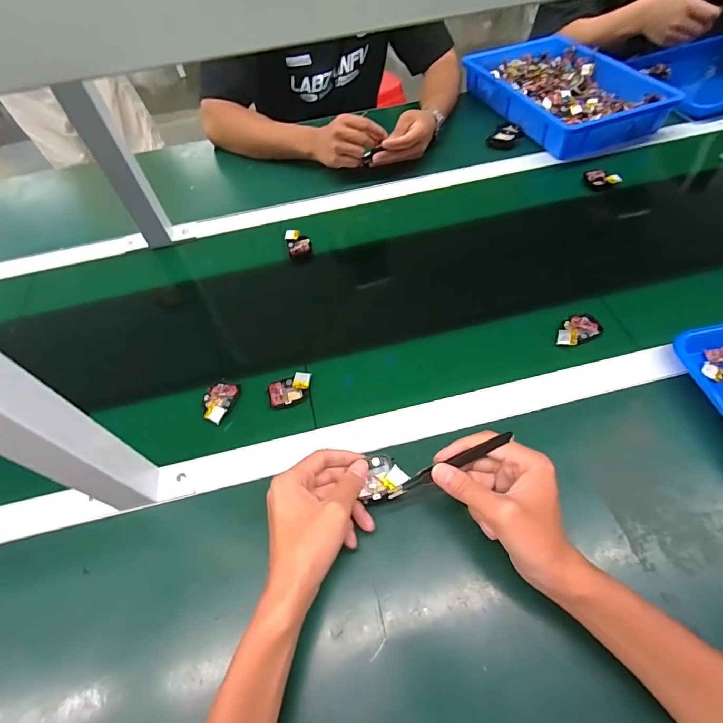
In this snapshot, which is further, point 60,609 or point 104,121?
point 104,121

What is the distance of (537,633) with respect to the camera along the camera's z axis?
347 mm

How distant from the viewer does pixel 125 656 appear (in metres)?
0.369

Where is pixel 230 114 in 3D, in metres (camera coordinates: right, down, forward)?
(-0.243, -0.457, 0.752)

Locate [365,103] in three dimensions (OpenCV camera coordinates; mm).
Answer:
(10, -638, 1006)

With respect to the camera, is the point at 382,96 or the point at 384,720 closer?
the point at 384,720

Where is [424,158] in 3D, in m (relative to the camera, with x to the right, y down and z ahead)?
(0.120, -0.386, 0.775)

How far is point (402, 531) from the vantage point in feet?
1.319

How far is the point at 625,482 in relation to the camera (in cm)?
40.8

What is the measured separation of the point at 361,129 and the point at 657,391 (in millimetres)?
576

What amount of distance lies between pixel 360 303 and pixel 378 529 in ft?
2.707

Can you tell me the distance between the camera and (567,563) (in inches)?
12.20

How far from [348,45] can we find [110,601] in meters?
1.020

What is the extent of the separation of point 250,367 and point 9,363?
0.747 metres

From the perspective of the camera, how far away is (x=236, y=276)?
95.1 centimetres

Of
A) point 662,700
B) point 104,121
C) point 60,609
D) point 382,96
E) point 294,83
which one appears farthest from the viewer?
point 382,96

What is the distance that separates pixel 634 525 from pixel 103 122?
2.519ft

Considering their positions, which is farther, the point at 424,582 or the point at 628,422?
the point at 628,422

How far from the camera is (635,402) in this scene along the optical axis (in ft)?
1.476

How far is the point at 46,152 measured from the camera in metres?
1.325

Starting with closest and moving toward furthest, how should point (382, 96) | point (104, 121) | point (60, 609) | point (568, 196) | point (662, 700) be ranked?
point (662, 700)
point (60, 609)
point (104, 121)
point (568, 196)
point (382, 96)

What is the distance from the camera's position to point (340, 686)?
33.4cm

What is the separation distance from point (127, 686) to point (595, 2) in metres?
1.412
